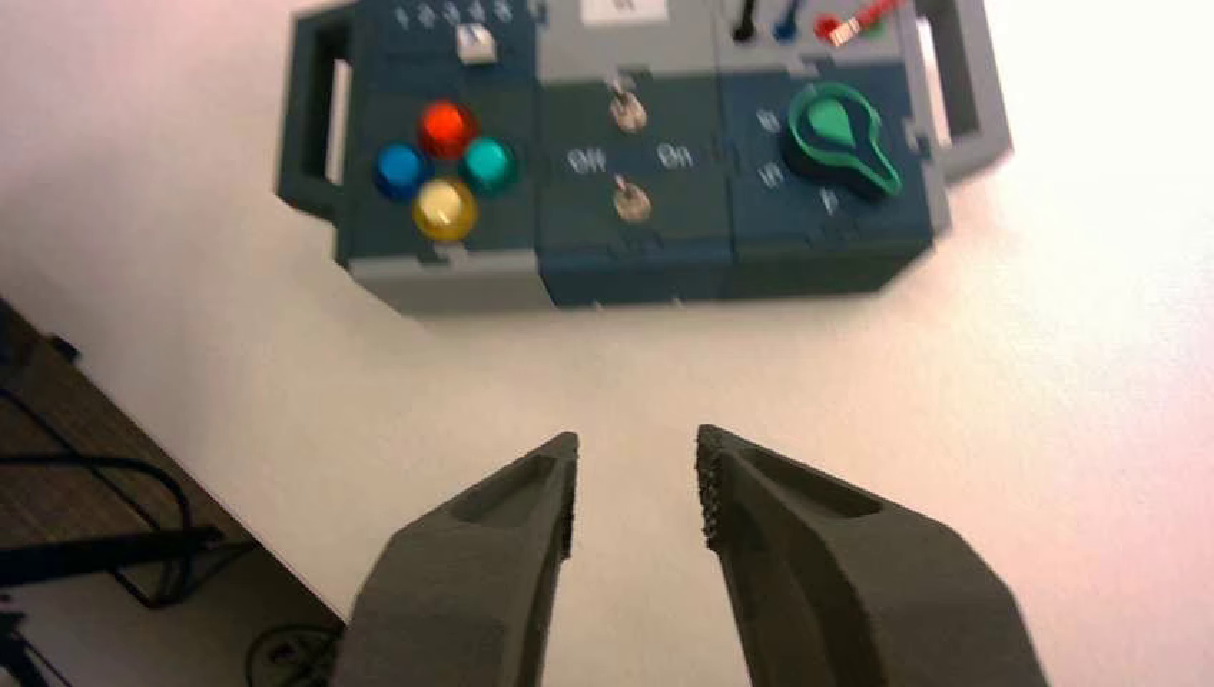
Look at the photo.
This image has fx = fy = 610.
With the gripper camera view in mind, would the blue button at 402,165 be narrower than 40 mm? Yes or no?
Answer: Yes
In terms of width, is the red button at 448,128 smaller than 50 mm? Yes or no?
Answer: Yes
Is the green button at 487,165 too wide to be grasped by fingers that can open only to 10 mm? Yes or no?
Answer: Yes
